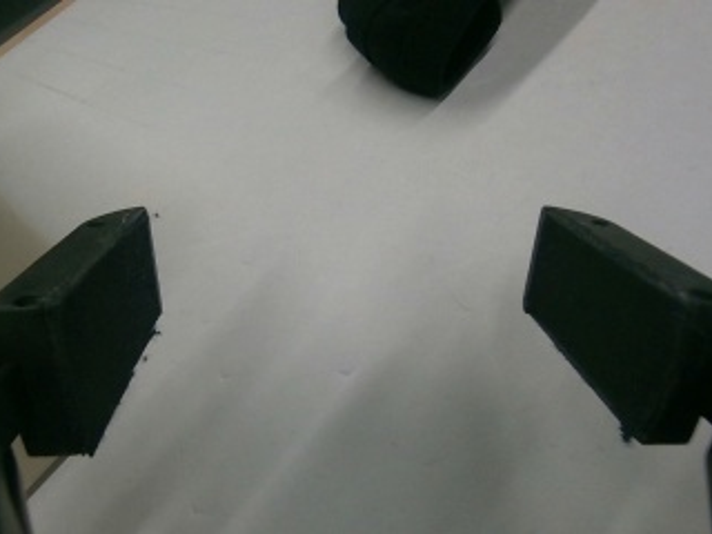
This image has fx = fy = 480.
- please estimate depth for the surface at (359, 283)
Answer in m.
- The surface at (359, 283) is at a depth of 0.146 metres.
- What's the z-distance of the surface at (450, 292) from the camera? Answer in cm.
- In this image, the depth of the surface at (450, 292) is roughly 13.7 centimetres.
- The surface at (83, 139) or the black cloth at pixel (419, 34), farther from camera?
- Depth comparison of the surface at (83, 139) and the black cloth at pixel (419, 34): the farther is the surface at (83, 139).
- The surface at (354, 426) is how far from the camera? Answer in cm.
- The surface at (354, 426) has a depth from the camera of 12.2 centimetres.
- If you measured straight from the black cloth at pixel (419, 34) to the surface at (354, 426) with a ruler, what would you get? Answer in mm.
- A string stretched from the black cloth at pixel (419, 34) to the surface at (354, 426) would measure 131 millimetres.
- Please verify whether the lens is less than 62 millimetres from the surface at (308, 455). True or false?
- False
